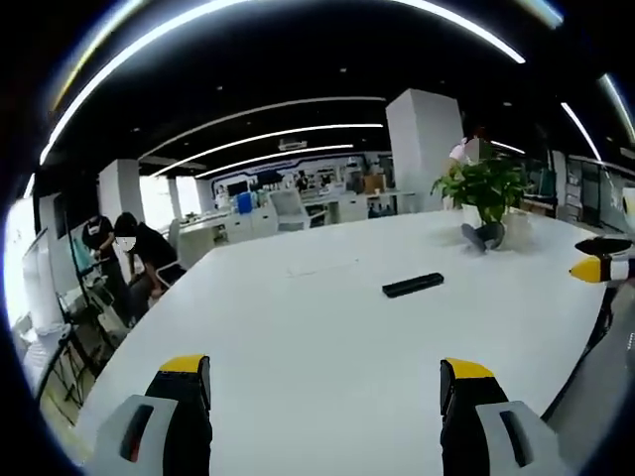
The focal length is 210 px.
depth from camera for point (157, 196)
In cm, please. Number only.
329.6
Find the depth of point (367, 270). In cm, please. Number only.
55.5
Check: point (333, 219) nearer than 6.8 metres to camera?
Yes
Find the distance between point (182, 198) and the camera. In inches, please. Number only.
155.6
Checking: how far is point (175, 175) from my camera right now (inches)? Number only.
151.2
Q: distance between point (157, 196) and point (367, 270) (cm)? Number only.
488.1
